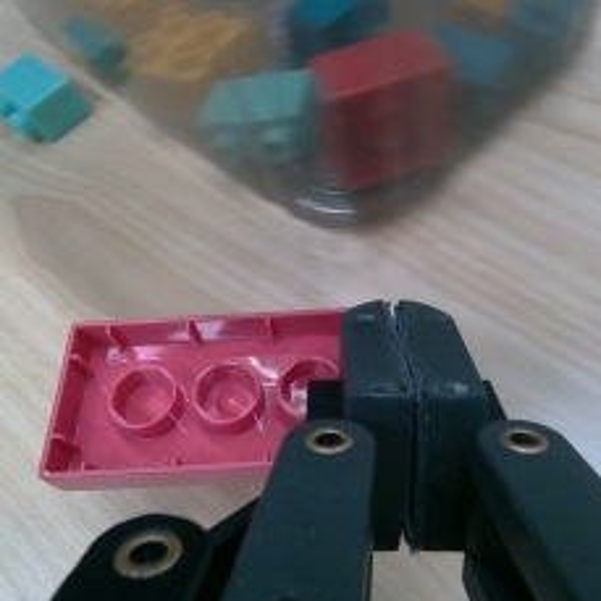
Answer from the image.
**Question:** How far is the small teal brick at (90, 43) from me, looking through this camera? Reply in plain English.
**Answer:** The camera is separated from the small teal brick at (90, 43) by 9.3 in.

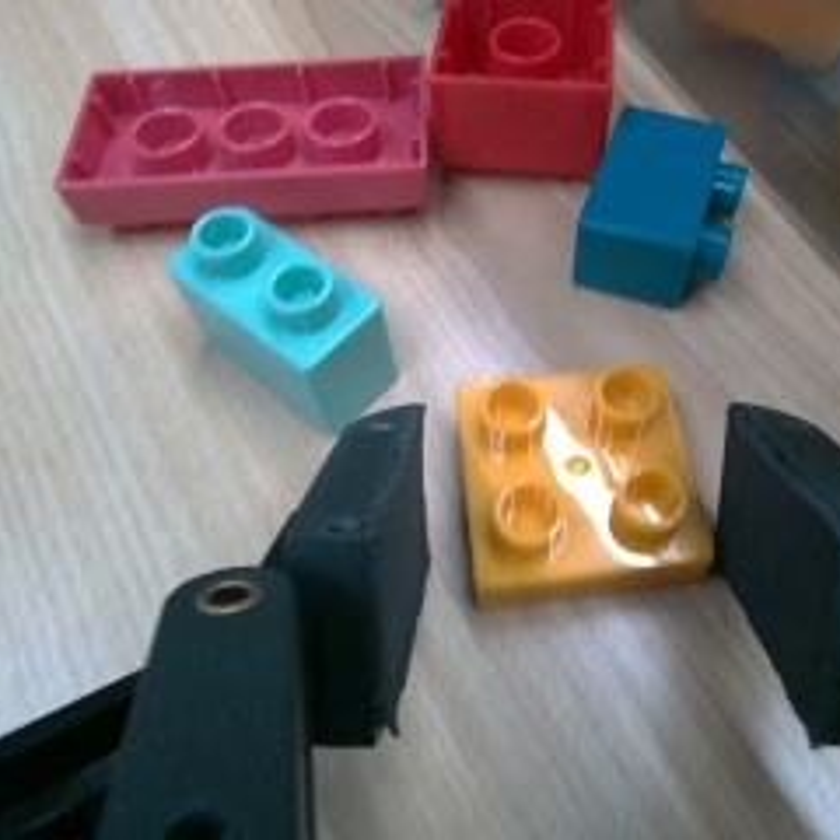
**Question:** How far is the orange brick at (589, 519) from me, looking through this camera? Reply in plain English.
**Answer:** The camera is separated from the orange brick at (589, 519) by 3.8 in.

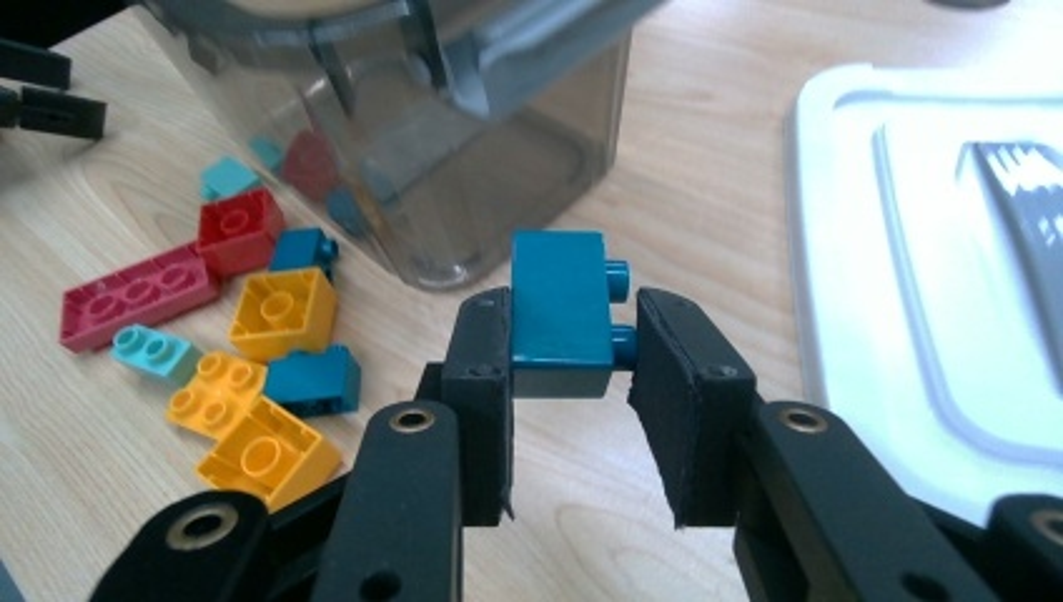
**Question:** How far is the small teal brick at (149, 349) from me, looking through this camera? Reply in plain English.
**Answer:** The camera is separated from the small teal brick at (149, 349) by 8.2 in.

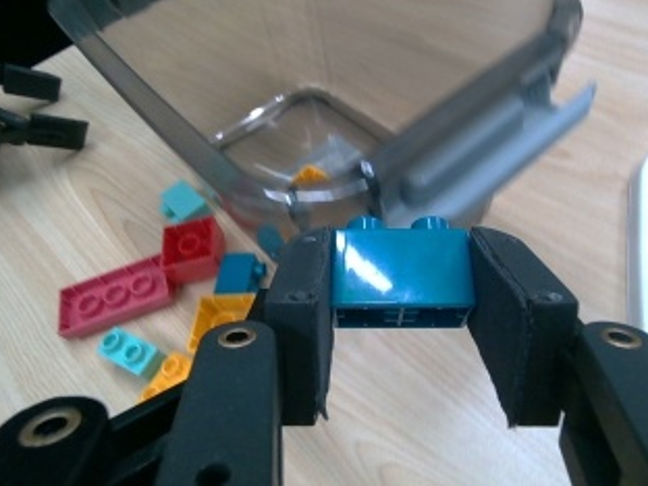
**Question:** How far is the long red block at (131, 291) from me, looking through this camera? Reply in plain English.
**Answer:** The camera is separated from the long red block at (131, 291) by 10.3 in.

